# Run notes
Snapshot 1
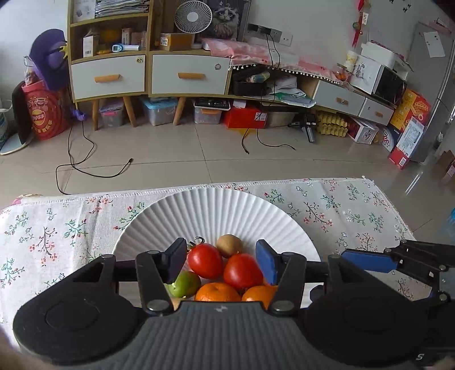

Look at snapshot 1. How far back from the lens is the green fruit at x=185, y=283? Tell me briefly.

The depth is 17.5 cm.

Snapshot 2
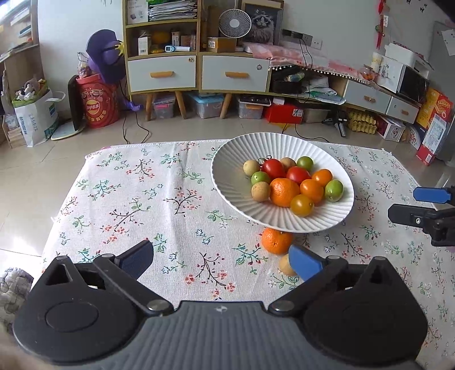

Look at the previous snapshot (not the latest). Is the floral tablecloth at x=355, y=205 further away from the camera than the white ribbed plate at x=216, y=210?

yes

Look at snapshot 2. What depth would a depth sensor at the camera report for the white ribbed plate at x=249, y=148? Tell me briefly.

34.1 cm, roughly.

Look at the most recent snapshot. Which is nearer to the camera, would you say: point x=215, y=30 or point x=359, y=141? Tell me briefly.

Point x=215, y=30 sits closer.

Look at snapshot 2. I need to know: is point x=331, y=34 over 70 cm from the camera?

yes

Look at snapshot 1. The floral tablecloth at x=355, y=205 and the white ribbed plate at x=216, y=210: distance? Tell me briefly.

approx 27.7 cm

